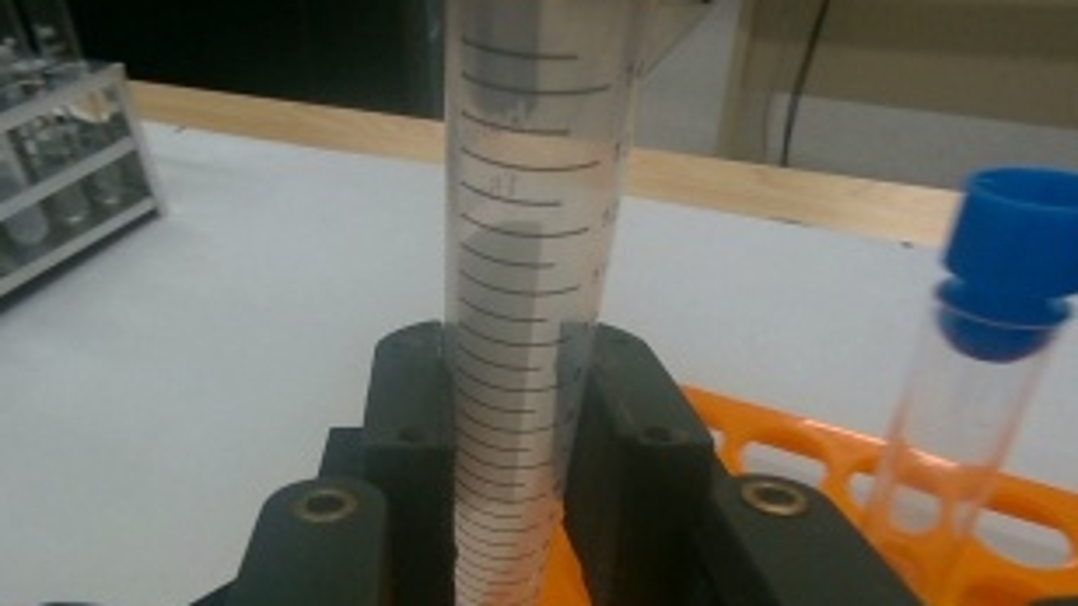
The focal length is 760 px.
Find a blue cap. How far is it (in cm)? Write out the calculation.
Location: (1037, 222)
Opposite edges: (966, 353), (1060, 173)
Size in the image = √((1060 − 966)² + (353 − 173)²) = 203 px
Real size ≈ 2.3 cm
Distance = focal length × real size ÷ size in the image = 760 × 2.3 ÷ 203 = 8.6 cm
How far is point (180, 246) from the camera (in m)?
0.351
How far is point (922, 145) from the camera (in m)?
1.723
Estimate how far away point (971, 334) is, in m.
0.093
